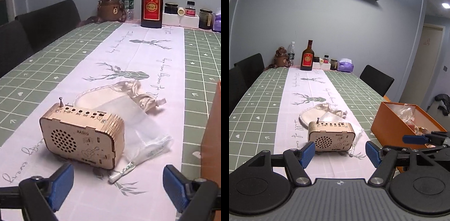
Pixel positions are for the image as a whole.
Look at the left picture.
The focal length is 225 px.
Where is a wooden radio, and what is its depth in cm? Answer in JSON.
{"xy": [83, 139], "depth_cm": 29.2}
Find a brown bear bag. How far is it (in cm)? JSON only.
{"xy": [109, 5], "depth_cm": 101.3}
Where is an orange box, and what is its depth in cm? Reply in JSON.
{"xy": [219, 135], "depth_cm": 23.9}
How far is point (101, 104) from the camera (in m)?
0.426
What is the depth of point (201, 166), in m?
0.312
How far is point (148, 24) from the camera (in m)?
0.949
